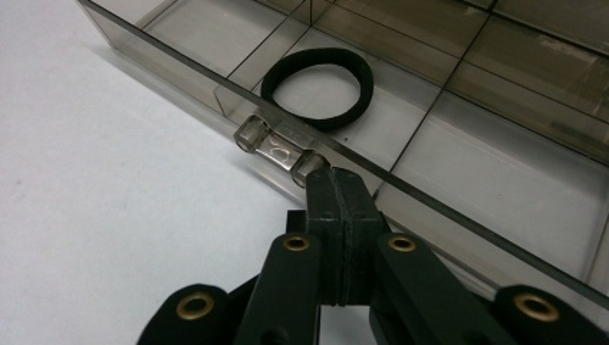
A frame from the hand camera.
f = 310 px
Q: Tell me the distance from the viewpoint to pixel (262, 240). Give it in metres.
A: 0.113 metres
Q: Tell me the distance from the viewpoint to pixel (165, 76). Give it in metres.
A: 0.140 metres
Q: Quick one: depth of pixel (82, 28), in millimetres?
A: 163 millimetres
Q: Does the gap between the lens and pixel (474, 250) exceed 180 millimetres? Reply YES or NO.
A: NO
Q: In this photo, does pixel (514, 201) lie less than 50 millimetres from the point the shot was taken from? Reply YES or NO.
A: NO
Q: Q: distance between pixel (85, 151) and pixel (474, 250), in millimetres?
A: 158 millimetres
